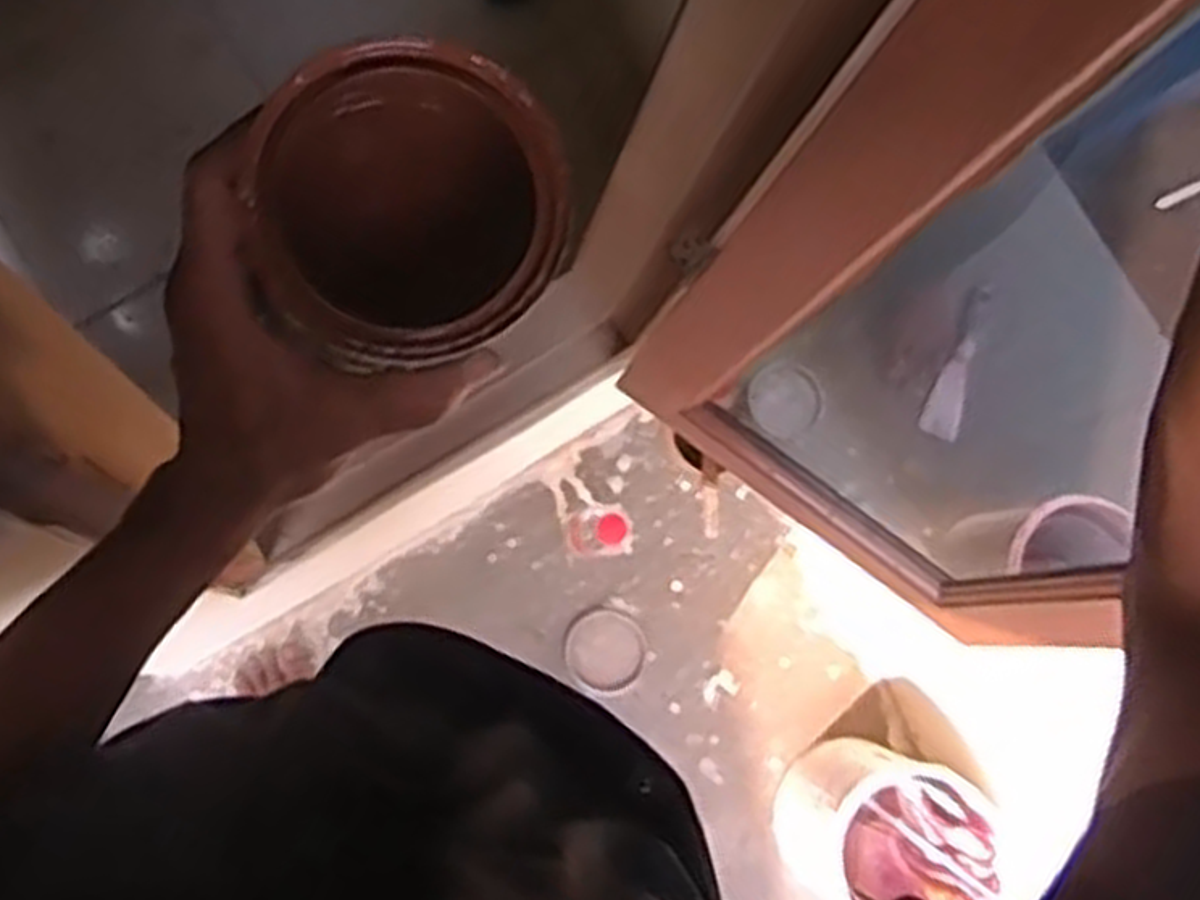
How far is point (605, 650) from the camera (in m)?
1.422
